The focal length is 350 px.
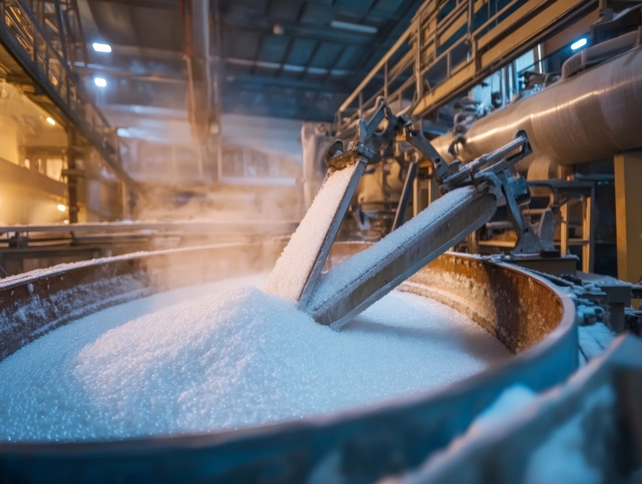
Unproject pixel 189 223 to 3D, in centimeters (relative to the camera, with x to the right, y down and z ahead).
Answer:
(-138, -20, 367)

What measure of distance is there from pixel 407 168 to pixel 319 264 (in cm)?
285

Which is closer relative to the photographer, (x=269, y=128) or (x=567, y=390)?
(x=567, y=390)

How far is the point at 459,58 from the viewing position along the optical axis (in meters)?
5.52

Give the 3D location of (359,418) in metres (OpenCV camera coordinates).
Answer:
(0.04, 0.17, 0.33)

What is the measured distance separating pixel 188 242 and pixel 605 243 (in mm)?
3950

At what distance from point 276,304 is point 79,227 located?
8.58ft

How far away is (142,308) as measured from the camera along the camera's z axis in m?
1.93

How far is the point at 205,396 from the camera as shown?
0.84 m

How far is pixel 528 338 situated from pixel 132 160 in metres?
7.01

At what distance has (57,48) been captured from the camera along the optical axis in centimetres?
434

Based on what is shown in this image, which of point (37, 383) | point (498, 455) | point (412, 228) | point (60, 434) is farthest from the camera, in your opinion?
point (412, 228)

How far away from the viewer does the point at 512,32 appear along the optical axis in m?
2.41

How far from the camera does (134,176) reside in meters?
6.40

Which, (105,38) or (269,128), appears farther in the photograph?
(269,128)

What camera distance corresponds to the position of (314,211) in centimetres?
182

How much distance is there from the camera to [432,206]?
1804 millimetres

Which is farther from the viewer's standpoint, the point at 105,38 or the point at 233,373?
the point at 105,38

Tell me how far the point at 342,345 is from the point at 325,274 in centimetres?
42

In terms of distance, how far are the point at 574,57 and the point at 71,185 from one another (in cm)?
526

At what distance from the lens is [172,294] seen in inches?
92.6

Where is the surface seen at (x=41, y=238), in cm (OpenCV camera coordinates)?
(-260, -3, 326)

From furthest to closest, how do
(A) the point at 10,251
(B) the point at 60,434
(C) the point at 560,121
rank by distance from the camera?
1. (A) the point at 10,251
2. (C) the point at 560,121
3. (B) the point at 60,434
